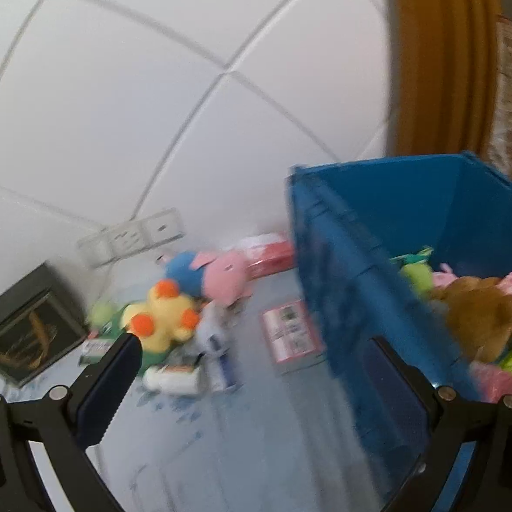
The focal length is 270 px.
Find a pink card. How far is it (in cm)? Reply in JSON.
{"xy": [290, 331], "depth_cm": 44.7}
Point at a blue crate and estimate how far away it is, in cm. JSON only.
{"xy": [342, 270], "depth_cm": 23.7}
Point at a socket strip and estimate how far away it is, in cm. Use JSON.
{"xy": [133, 239], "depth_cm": 57.1}
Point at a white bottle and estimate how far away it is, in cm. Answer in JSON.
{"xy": [173, 378], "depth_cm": 41.4}
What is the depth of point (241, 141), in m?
0.53
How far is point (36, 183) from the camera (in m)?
0.41
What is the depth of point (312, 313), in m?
0.40
